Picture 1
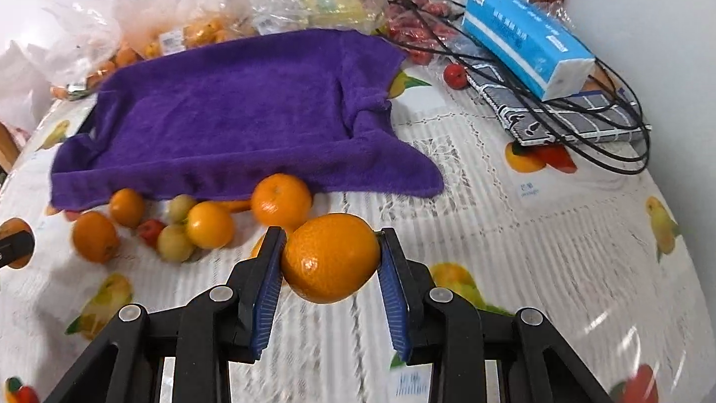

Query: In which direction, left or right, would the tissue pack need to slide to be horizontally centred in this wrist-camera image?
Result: Left.
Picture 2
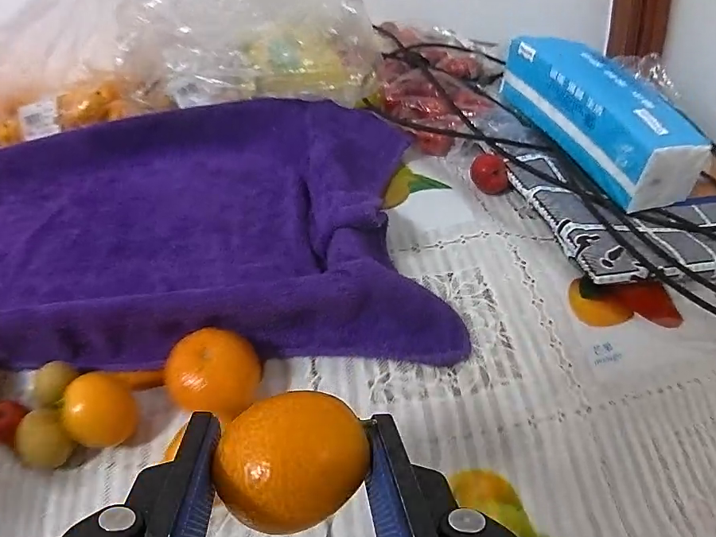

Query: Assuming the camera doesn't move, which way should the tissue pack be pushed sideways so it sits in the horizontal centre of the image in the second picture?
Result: Left.
